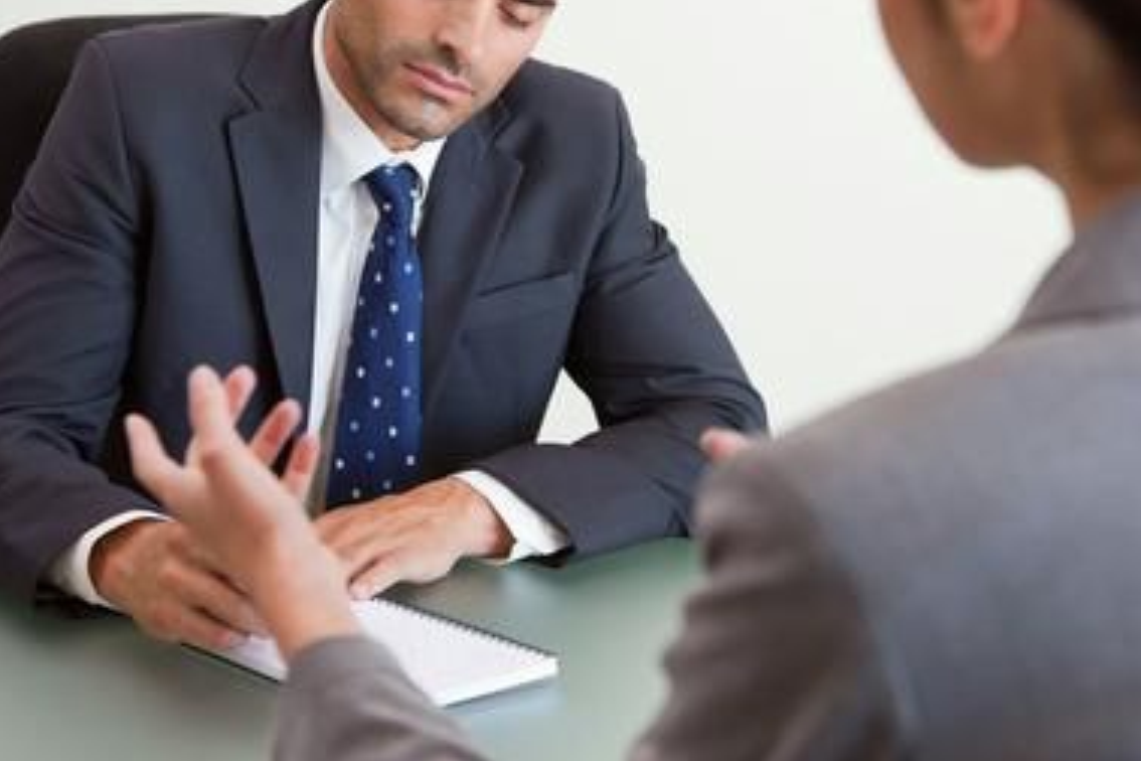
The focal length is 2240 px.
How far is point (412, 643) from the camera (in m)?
1.63
